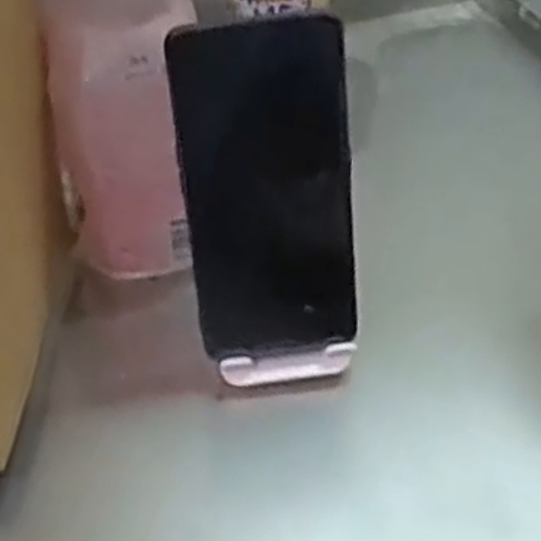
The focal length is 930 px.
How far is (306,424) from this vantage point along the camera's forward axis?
47.8 cm

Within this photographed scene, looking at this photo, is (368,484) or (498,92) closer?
(368,484)

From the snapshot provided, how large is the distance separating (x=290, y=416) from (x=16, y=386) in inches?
5.59

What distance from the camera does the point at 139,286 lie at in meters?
0.544

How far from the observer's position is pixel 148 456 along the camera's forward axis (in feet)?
1.545

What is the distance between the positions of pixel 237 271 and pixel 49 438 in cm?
12.8

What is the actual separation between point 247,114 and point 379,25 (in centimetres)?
37.9

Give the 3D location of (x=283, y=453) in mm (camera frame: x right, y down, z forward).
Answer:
(6, 93, 476)

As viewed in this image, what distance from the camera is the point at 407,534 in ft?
1.521

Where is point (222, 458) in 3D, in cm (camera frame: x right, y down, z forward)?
(-2.5, 9.6, 47.5)

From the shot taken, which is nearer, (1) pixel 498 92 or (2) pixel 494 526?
(2) pixel 494 526

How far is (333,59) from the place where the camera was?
1.335ft

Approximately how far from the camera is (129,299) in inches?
21.08

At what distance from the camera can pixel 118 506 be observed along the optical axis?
468 millimetres

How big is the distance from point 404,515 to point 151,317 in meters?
0.174

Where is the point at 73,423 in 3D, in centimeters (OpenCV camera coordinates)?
(-9.9, 7.7, 46.3)

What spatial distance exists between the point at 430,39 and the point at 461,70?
4.9cm

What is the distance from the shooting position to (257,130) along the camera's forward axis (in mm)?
414

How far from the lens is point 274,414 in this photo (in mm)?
478

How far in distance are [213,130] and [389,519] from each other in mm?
212
